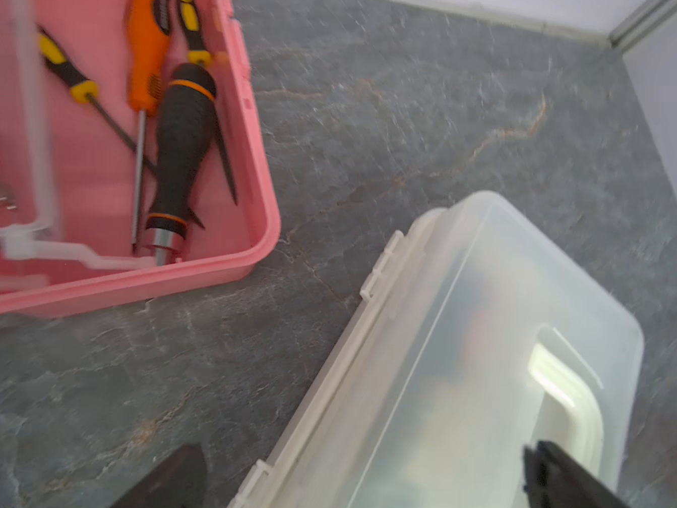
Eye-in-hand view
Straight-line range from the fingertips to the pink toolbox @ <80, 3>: 36.0 cm.
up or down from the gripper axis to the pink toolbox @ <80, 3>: Up.
